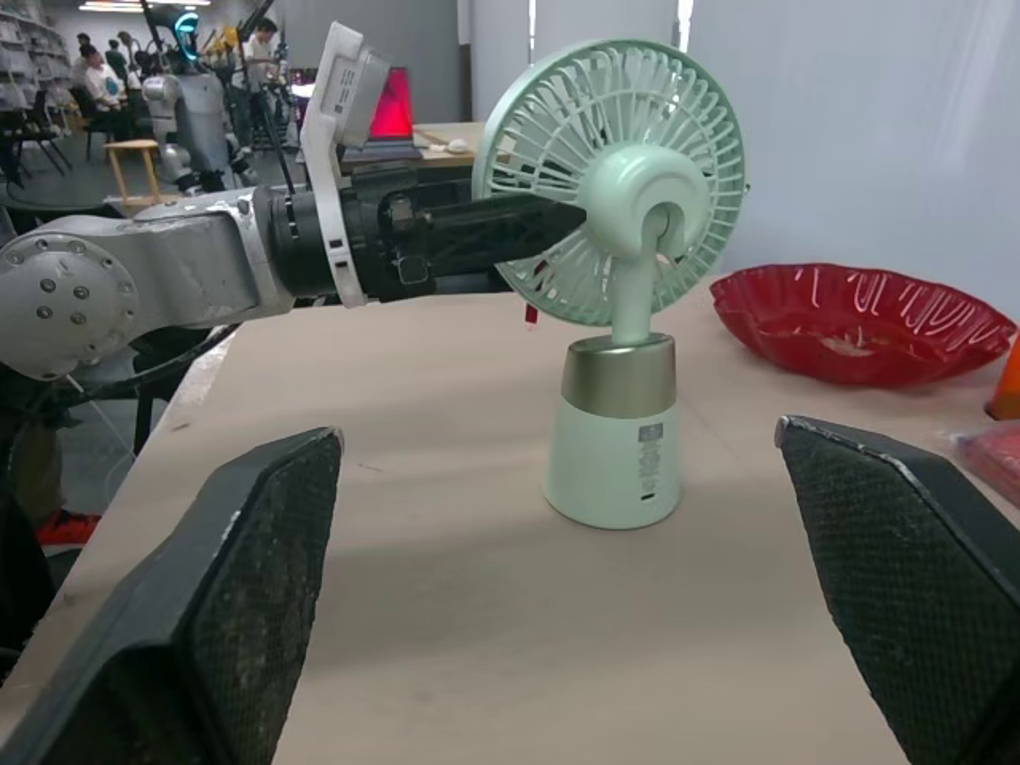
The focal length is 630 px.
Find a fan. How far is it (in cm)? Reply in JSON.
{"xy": [617, 128], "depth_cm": 28.3}
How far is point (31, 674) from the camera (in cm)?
26.1
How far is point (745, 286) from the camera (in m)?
0.586
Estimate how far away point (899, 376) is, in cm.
48.2
